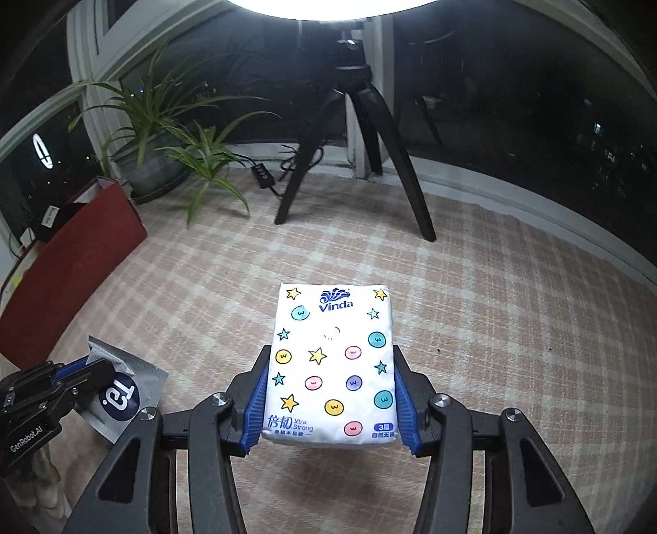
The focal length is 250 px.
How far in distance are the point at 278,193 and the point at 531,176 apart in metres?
0.367

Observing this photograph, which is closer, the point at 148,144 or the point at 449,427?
the point at 449,427

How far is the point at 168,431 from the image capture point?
0.061 meters

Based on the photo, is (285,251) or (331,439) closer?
(331,439)

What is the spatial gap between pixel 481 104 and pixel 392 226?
0.716 feet

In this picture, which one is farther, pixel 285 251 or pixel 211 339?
pixel 285 251

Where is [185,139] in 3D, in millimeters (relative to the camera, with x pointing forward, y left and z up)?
(266, 199, 200)

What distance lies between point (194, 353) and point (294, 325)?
0.128m

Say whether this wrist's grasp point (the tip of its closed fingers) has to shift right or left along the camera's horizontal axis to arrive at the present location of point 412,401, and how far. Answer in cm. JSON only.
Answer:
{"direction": "right", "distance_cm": 2.6}

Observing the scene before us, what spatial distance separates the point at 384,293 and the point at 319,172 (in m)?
0.291

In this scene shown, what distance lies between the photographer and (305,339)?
0.101 metres

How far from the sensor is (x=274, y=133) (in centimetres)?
37.7

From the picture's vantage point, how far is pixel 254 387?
0.274 ft

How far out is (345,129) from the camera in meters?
0.333

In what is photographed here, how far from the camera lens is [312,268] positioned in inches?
8.95

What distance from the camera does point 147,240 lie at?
0.287m

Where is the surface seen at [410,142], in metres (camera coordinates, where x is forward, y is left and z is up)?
(0.314, -0.117, 0.207)

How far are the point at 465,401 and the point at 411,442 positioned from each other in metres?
0.108

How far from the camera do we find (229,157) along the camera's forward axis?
27.5 cm

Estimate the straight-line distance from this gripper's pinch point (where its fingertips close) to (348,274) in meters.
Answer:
0.103

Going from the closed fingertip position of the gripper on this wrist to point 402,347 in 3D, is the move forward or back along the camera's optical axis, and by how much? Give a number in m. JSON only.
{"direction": "forward", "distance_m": 0.046}

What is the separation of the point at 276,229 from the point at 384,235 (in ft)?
0.378

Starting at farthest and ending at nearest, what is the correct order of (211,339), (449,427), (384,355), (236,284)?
(236,284), (211,339), (384,355), (449,427)

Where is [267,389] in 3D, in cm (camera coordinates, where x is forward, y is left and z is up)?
(9.1, 2.4, -4.0)

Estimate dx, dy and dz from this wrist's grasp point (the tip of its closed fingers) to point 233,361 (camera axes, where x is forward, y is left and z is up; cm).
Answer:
(4.7, 7.4, -2.1)

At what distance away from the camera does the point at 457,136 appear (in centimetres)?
27.4

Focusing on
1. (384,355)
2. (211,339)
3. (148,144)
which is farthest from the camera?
(148,144)
